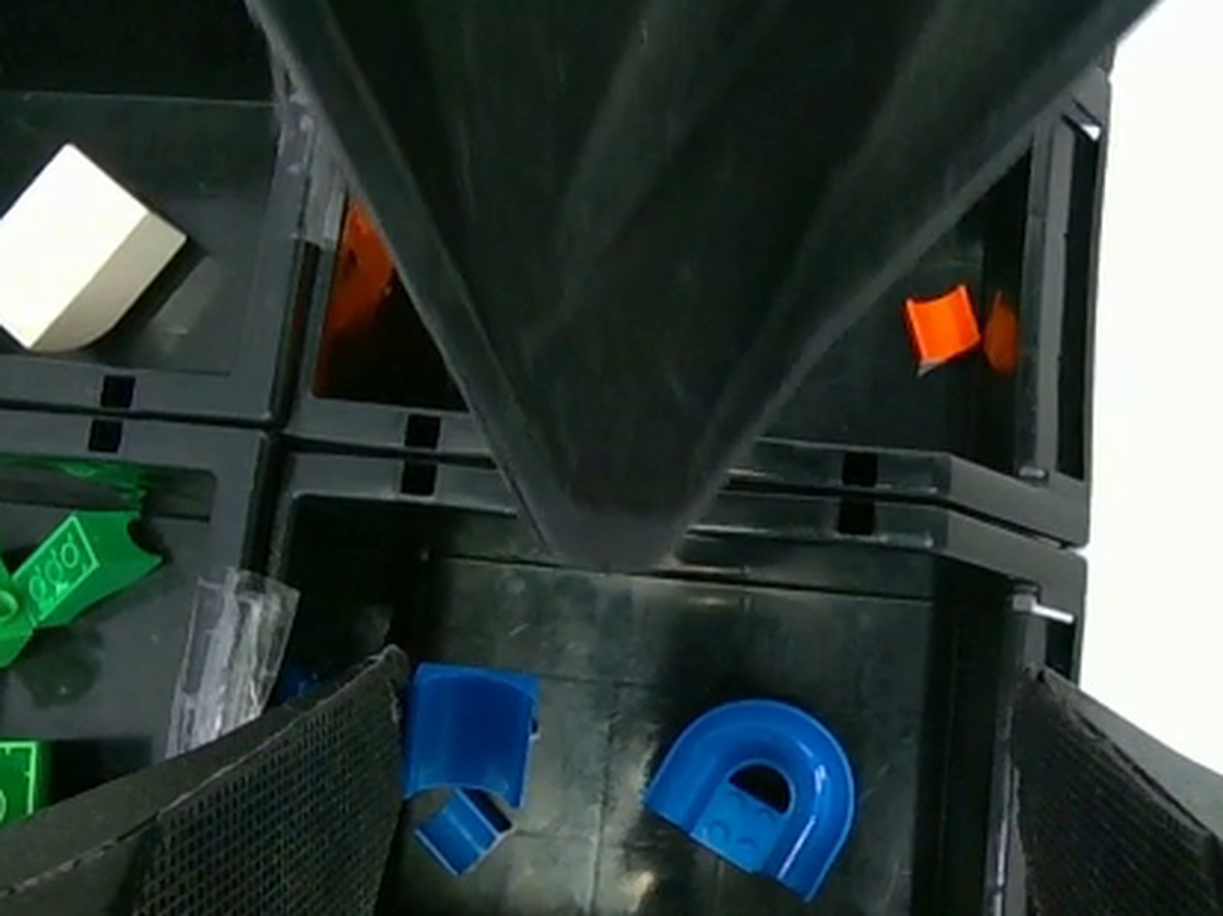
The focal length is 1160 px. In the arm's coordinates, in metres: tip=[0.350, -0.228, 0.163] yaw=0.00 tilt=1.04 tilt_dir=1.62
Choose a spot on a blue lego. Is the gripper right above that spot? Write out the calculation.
Blue lego: pixel (757, 754)
Where the gripper would land: (772, 706)
Gap right in the picture: about -0.004 m
Gap up in the picture: about -0.012 m
Picture right, in the arm's axes = (cos(yaw), sin(yaw)) = (cos(0.00), sin(0.00)) = (1.000, 0.000)
Picture up, in the arm's axes = (-sin(yaw), cos(yaw)) = (0.000, 1.000)
Move = gap right * picture right + gap up * picture up = -0.004 * (1.000, 0.000) + (-0.012) * (0.000, 1.000) = (-0.004, -0.012) m
Goal = tip + move = (0.350, -0.228) + (-0.004, -0.012) = (0.346, -0.240) m
Distance to move = sqrt((-0.004)^2 + (-0.012)^2) = 0.013 m
Lined up (within 0.02 m)? 0.013 < 0.02, so yes
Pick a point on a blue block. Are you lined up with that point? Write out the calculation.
Blue block: pixel (462, 834)
Where the gripper would land: (772, 706)
Gap right in the picture: about -0.079 m
Gap up in the picture: about -0.033 m
Picture right, in the arm's axes = (cos(yaw), sin(yaw)) = (cos(0.00), sin(0.00)) = (1.000, 0.000)
Picture up, in the arm's axes = (-sin(yaw), cos(yaw)) = (0.000, 1.000)
Move = gap right * picture right + gap up * picture up = -0.079 * (1.000, 0.000) + (-0.033) * (0.000, 1.000) = (-0.079, -0.033) m
Goal = tip + move = (0.350, -0.228) + (-0.079, -0.033) = (0.271, -0.261) m
Distance to move = sqrt((-0.079)^2 + (-0.033)^2) = 0.086 m
Lined up (within 0.02 m)? 0.086 >= 0.02, so no
